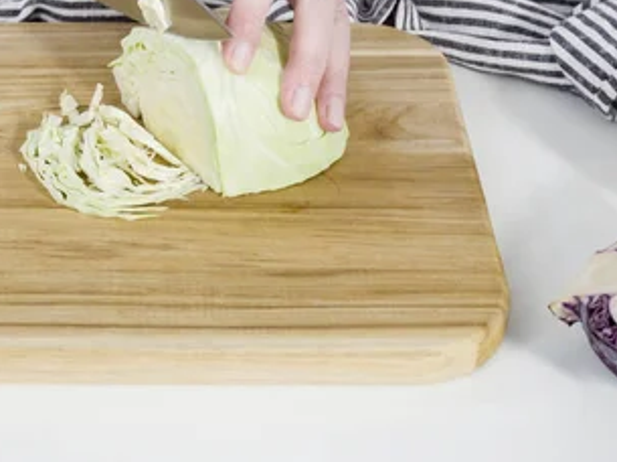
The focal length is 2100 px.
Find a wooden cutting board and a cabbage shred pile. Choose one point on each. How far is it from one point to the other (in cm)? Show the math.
Wooden cutting board: pixel (120, 290), depth: about 114.6 cm
Cabbage shred pile: pixel (104, 161), depth: about 122.7 cm
Gap across the image: about 7.2 cm
Depth gap = 122.7 - 114.6 = 8.1 cm
Total distance = sqrt(gap across the image^2 + depth gap^2) = sqrt(7.2^2 + 8.1^2) = 10.8 cm
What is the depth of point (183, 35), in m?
1.229
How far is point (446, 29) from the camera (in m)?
1.375
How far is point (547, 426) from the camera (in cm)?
110.4
